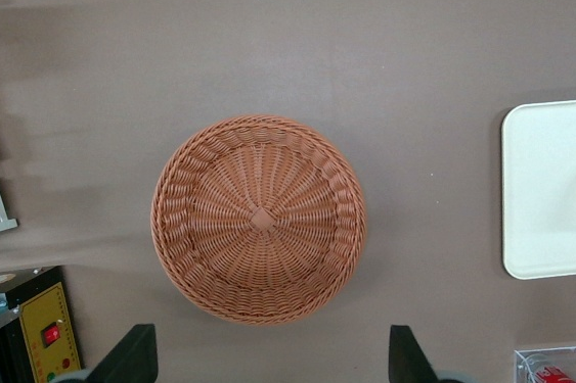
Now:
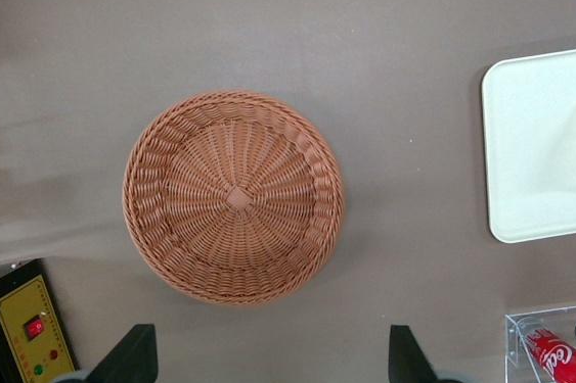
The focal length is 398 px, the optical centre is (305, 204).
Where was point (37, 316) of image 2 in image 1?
[54, 323]
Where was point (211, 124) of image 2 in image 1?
[241, 146]
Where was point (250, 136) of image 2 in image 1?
[278, 160]
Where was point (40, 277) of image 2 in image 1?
[60, 284]
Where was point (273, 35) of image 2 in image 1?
[307, 66]
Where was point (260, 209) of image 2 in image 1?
[283, 231]
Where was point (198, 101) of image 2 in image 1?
[234, 124]
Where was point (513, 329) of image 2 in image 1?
[522, 365]
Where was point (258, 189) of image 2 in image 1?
[282, 211]
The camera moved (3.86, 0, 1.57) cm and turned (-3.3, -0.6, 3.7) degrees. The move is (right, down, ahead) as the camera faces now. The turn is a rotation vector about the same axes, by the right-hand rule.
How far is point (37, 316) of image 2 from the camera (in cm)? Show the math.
Match in image 1: (54, 323)
Lens distortion: small
With the camera's turn undone = (54, 323) rotated by (3.3, 0.6, -3.7) degrees = (71, 313)
Disparity in x = 71 - 37 = 34 px
Pixels from centre = 71 - 305 = -234 px
Depth = (focal length · move right - pixels from centre · move ahead) / disparity = (398 · 3.86 - (-234) · 1.57) / 34 = (1536.28 - (-367.38)) / 34 = 1903.66 / 34 = 56.0 cm
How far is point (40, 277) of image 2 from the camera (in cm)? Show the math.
Match in image 1: (60, 284)
Lens distortion: small
With the camera's turn undone = (60, 284) rotated by (3.3, 0.6, -3.7) degrees = (73, 275)
Disparity in x = 73 - 40 = 33 px
Pixels from centre = 73 - 305 = -232 px
Depth = (focal length · move right - pixels from centre · move ahead) / disparity = (398 · 3.86 - (-232) · 1.57) / 33 = (1536.28 - (-364.24)) / 33 = 1900.52 / 33 = 57.6 cm
